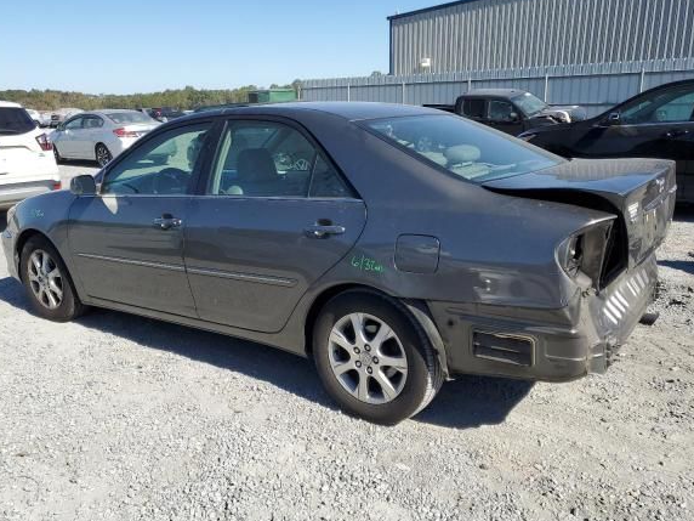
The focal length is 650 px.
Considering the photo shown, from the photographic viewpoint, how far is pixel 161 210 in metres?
4.05

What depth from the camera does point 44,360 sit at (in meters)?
4.34

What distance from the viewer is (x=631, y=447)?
3078 mm

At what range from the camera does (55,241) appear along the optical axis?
15.7ft

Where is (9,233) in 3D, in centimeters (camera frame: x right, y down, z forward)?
(-275, -22, 526)

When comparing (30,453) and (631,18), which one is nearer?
(30,453)

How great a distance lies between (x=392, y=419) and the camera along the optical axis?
3291 millimetres

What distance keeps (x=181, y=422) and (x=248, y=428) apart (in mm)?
380

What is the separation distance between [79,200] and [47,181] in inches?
181

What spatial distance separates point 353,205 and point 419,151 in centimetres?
44

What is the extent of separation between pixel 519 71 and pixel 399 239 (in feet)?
63.9

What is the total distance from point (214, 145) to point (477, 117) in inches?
424

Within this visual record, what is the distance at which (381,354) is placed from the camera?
10.7ft

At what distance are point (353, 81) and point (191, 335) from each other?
73.8 feet

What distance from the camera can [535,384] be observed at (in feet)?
12.4

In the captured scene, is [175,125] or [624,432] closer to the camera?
[624,432]

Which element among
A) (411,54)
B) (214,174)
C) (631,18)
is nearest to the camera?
(214,174)

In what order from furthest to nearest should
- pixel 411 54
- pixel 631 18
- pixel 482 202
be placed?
pixel 411 54 > pixel 631 18 > pixel 482 202

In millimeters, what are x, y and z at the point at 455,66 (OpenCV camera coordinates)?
(5000, -8946, 30094)

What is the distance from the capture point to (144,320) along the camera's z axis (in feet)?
16.7

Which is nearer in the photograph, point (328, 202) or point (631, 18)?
point (328, 202)

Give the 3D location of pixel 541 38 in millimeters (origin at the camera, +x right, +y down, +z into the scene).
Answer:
(7924, -9040, 26642)

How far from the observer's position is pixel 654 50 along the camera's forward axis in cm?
2392
